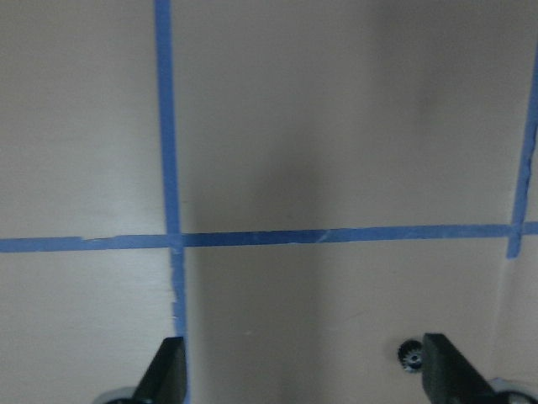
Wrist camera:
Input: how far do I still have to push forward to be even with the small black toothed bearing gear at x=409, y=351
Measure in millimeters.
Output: 131 mm
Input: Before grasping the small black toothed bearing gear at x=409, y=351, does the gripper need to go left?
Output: nope
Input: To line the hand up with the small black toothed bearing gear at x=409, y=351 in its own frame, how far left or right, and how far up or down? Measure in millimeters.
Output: right by 92 mm and down by 71 mm
